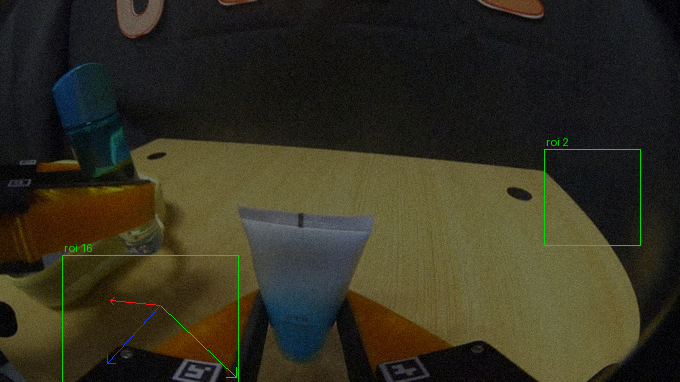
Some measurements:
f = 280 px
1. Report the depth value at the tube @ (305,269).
10.3 centimetres
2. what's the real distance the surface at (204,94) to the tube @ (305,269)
65.6 centimetres
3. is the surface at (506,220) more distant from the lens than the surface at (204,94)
no
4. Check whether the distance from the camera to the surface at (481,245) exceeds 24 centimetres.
yes
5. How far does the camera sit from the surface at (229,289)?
27.0 centimetres
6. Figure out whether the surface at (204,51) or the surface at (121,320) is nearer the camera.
the surface at (121,320)
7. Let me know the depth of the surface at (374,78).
51.8 centimetres
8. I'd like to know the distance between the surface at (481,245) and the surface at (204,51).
68.6 centimetres
